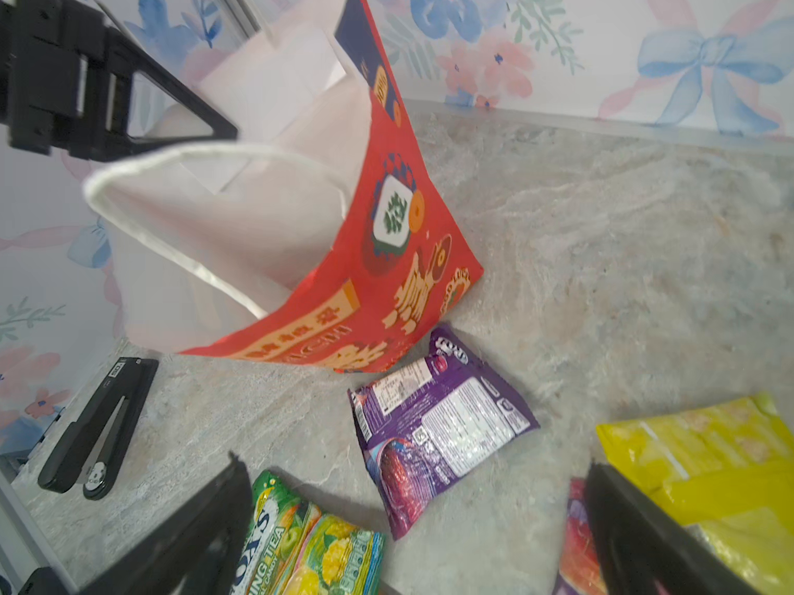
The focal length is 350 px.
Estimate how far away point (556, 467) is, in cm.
31.0
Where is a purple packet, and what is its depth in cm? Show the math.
Location: (432, 419)
Edge pixels: (384, 376), (464, 475)
Size in pixels = sqrt((464 - 384)**2 + (475 - 376)**2) = 127 px
Actual size ~ 11.1 cm
Distance = focal length * actual size / size in pixels = 350 * 11.1 / 127 = 30.6 cm
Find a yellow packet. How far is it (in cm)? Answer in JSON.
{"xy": [732, 472], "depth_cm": 24.2}
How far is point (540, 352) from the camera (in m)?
0.357
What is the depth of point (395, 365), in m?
0.379
